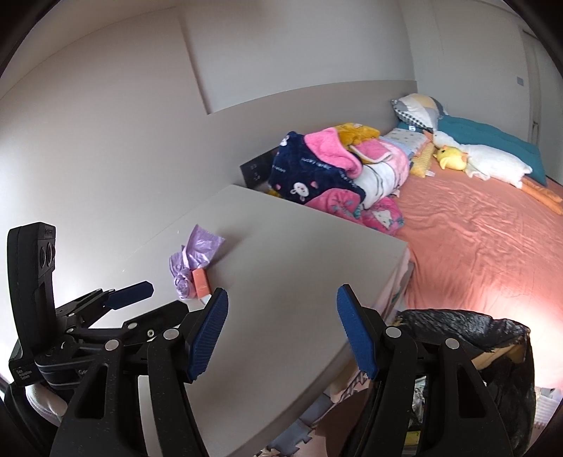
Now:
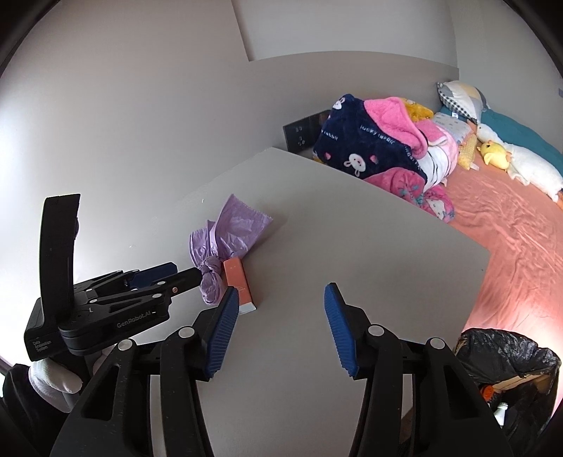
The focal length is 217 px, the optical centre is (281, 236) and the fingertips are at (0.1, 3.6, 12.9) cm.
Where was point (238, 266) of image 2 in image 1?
[202, 274]
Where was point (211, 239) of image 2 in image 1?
[184, 257]
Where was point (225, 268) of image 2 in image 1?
[194, 276]
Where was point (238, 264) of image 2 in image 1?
[202, 273]
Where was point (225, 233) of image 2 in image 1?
[193, 251]
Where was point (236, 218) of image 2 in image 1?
[200, 241]
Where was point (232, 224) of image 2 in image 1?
[197, 245]
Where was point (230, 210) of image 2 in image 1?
[196, 235]
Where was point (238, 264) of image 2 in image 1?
[203, 273]
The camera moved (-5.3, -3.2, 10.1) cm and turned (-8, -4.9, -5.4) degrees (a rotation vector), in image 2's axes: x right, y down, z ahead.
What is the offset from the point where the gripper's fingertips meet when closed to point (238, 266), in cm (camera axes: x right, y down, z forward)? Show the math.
In image 1: (202, 274)
Lens distortion: too large to triangulate
Depth ≈ 24.1 cm
Right of the camera ≈ -5.0 cm
Down from the camera ≈ 3.3 cm
From the fingertips = (right, down, depth) - fingertips = (-5.0, 3.3, 24.1) - (0.1, 3.6, 12.9) = (-5.1, -0.3, 11.2) cm
Would the fingertips close on that exact spot? no
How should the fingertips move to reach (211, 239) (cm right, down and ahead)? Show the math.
In image 1: (184, 257)
Lens distortion: too large to triangulate
Depth ≈ 26.1 cm
Right of the camera ≈ -8.8 cm
Down from the camera ≈ 0.3 cm
From the fingertips = (right, down, depth) - fingertips = (-8.8, 0.3, 26.1) - (0.1, 3.6, 12.9) = (-8.9, -3.3, 13.2) cm
Would the fingertips close on that exact spot? no
